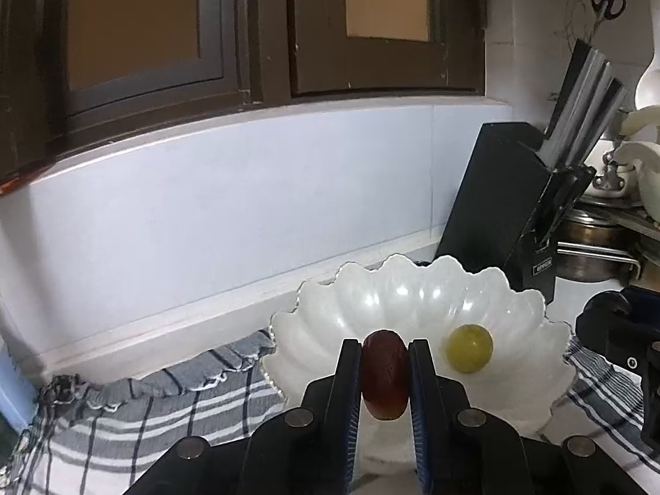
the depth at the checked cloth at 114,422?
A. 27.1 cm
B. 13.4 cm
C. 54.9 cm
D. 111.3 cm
A.
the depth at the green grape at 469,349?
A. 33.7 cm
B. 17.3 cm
A.
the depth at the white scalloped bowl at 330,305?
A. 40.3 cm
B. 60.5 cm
A.
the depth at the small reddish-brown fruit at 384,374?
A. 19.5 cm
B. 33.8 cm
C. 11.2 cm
C.
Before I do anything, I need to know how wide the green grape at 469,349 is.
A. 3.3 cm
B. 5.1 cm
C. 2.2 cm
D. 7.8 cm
B.
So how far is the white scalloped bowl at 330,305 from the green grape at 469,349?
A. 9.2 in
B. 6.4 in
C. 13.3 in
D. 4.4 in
B.
